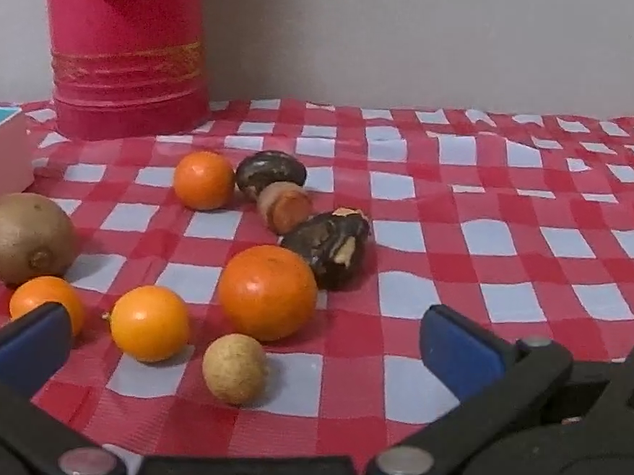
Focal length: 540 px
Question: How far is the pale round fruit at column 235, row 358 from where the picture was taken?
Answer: Around 19.3 centimetres.

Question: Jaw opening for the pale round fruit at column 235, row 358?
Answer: Around 2.5 centimetres.

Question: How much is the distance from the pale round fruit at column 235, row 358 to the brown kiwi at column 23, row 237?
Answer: Around 13.0 centimetres.

